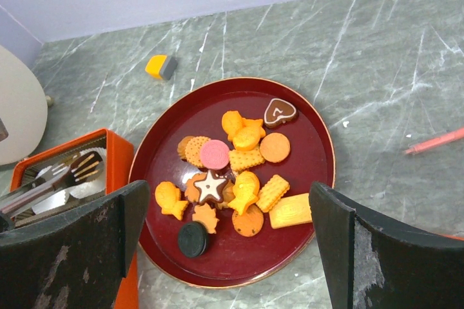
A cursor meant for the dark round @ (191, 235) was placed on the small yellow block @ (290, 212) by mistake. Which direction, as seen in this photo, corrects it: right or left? Left.
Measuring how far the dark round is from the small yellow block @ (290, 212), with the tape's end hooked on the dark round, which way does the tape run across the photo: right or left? Right.
